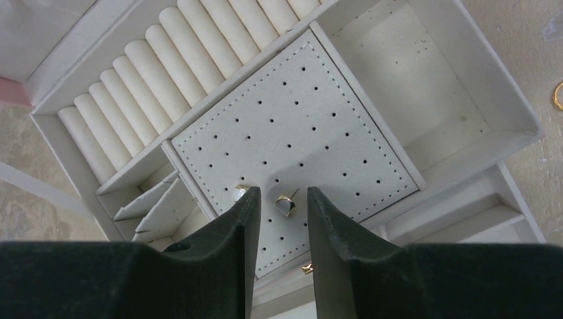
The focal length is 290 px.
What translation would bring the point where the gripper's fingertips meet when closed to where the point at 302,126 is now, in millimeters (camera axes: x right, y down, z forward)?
(10, -35, 0)

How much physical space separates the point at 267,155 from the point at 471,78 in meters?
0.110

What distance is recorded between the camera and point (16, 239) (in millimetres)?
315

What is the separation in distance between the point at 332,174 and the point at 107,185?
0.461 feet

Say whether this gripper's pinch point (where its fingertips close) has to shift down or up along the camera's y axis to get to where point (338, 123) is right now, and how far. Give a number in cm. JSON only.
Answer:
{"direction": "up", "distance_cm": 3.5}

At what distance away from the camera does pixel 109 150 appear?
0.615 feet

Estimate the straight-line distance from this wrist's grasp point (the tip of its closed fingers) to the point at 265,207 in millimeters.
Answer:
17

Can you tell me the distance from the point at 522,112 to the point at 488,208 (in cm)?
9.6

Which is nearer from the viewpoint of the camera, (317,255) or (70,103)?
(317,255)

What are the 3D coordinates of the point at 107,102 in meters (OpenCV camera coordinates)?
(-0.116, -0.040, 0.186)

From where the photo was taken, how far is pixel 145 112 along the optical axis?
17.9 centimetres

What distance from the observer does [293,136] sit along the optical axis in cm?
15.2

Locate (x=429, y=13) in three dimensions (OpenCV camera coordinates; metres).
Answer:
(0.072, -0.076, 0.144)

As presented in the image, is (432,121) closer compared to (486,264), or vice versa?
(486,264)

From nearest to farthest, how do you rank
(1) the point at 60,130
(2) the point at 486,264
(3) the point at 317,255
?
(2) the point at 486,264
(3) the point at 317,255
(1) the point at 60,130

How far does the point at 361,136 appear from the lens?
0.468 feet

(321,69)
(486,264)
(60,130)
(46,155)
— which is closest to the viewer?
(486,264)

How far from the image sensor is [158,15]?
0.168 metres

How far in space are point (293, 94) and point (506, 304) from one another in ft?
0.429

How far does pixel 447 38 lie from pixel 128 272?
164 millimetres

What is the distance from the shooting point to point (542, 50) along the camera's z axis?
182mm

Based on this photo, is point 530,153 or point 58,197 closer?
point 58,197

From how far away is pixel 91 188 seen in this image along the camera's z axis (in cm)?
18.2

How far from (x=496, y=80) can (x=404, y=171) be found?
0.178ft

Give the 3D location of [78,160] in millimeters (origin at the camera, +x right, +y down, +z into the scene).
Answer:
(-135, -2, 184)

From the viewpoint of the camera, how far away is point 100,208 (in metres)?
0.181

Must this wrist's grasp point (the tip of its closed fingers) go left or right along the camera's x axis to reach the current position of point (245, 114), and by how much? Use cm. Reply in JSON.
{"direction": "left", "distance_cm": 2.1}
